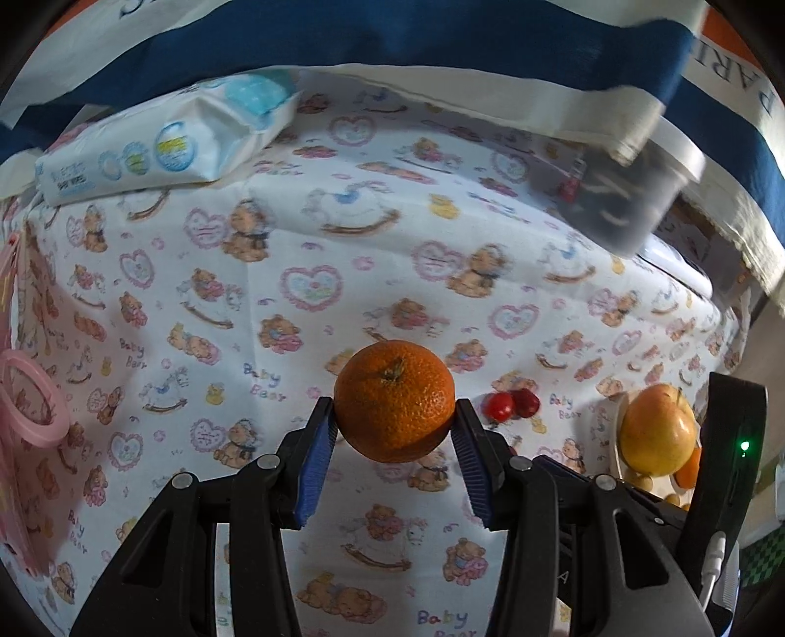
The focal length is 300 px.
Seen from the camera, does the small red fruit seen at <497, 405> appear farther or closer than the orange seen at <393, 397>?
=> farther
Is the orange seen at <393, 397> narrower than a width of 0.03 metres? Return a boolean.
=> false
